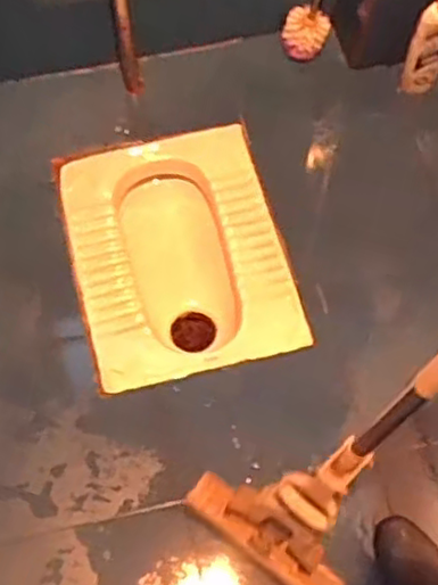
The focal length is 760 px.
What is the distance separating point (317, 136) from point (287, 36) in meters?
0.230

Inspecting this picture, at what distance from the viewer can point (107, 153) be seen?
1.525 metres

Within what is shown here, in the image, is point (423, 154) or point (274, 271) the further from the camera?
point (423, 154)

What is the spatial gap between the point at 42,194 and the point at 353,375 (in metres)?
0.777

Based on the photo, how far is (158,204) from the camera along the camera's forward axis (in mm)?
1686

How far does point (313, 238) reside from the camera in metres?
1.763

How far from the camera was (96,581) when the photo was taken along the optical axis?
1.184m

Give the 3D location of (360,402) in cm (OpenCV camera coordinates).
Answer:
(24.9, 19.4, 133.6)

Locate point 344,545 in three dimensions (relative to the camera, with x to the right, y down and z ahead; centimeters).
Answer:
(19.9, 40.2, 119.4)

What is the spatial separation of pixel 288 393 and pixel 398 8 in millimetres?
832

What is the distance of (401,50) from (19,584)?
4.238 feet

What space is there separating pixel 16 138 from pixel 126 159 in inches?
10.65

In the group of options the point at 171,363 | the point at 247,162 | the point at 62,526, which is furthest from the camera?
the point at 247,162

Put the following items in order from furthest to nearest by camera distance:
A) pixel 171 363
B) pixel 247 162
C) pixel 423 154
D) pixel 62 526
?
1. pixel 423 154
2. pixel 247 162
3. pixel 171 363
4. pixel 62 526

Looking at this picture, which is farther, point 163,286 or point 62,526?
point 163,286

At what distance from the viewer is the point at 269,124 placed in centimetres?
170.6

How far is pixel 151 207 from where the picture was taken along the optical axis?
168.1cm

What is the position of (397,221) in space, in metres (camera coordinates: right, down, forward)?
(0.405, -0.161, 1.730)

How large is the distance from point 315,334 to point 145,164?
0.487 meters

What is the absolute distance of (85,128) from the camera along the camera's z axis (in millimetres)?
1668

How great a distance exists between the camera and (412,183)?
5.590 ft

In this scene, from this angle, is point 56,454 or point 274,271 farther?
point 274,271

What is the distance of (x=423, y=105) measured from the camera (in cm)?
162.5
